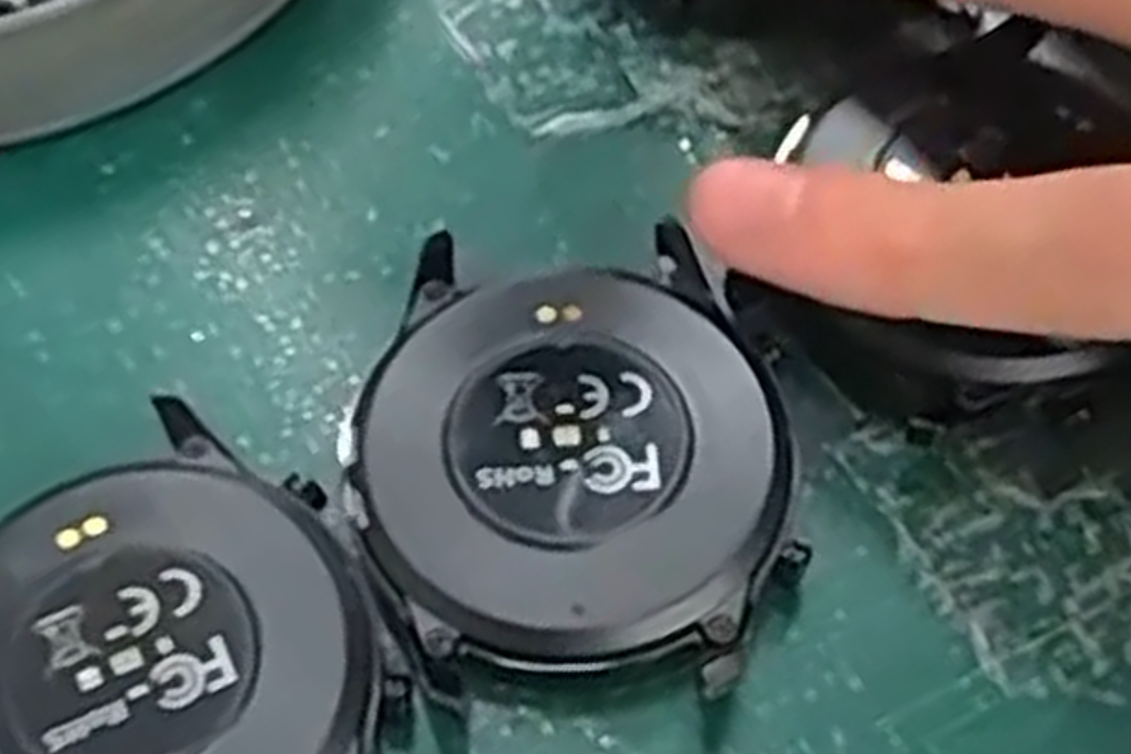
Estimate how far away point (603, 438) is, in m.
0.145
